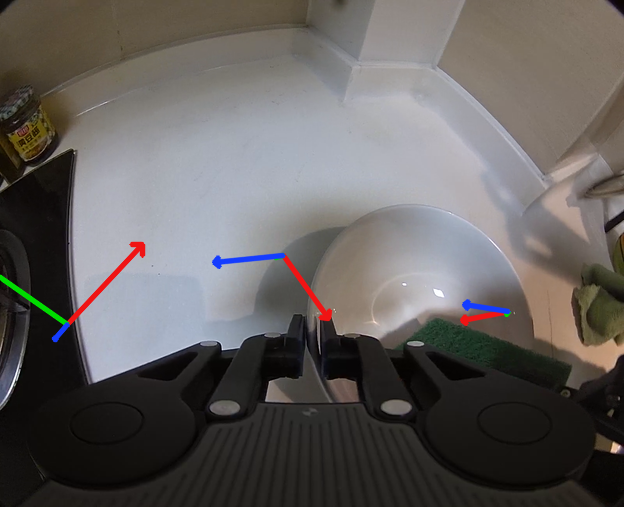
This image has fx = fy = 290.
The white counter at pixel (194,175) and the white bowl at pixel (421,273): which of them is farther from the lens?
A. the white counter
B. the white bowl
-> A
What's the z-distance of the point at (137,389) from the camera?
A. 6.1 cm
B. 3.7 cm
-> A
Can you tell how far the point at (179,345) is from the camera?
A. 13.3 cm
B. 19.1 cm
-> B
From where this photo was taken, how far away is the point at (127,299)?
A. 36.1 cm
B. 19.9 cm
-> B
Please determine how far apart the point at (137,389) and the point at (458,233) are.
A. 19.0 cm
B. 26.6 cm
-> A
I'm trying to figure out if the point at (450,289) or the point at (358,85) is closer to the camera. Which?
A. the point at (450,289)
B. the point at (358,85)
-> A
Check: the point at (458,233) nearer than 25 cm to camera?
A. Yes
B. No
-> A
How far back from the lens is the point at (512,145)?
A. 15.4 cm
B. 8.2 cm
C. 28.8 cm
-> C
